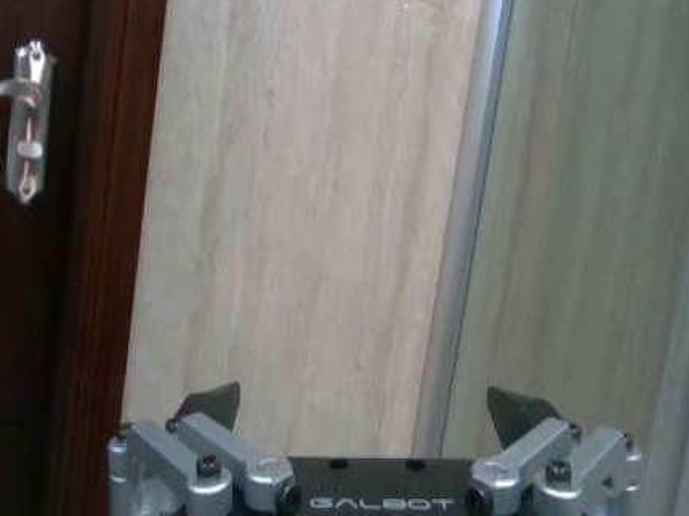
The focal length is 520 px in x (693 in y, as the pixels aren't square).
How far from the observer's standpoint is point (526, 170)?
0.756 meters

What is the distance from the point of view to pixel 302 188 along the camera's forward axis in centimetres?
69.7

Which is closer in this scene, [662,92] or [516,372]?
[662,92]

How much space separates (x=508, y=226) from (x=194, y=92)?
464 mm

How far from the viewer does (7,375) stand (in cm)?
62.6

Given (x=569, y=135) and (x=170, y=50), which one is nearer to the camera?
(x=170, y=50)

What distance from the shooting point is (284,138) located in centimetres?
67.3

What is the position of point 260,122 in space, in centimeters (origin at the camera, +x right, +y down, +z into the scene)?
(-10.7, -12.8, 65.3)

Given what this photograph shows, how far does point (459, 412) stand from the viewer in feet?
2.685

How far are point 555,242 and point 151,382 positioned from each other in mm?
541

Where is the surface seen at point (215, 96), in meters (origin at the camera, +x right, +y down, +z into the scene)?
(-0.156, -0.145, 0.620)

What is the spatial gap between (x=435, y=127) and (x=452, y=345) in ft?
0.841

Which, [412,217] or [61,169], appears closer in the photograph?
[61,169]

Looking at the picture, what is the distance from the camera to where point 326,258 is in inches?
28.88

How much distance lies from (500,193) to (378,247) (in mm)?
195

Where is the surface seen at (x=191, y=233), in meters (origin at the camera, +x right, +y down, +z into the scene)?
(-0.186, -0.023, 0.629)

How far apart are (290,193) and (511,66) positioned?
0.377 m

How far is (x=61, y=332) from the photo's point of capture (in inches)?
22.99

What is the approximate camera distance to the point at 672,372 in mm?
588

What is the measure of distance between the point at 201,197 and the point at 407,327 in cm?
36.8

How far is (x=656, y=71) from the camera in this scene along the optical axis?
0.622m
